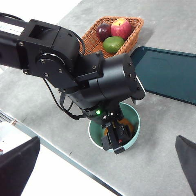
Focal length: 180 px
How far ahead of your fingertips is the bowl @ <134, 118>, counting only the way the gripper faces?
0.273 meters.
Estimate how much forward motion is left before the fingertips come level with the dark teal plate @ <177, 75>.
0.385 meters.
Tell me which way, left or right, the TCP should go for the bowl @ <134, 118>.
Right.
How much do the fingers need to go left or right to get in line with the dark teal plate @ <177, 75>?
Right: 0.190 meters.
